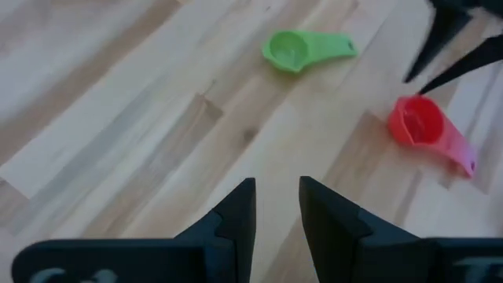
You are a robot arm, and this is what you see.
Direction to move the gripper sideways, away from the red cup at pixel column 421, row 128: left.
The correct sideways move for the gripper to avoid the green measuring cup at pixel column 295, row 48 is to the left.
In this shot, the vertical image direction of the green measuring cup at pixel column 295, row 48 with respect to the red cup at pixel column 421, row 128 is up.
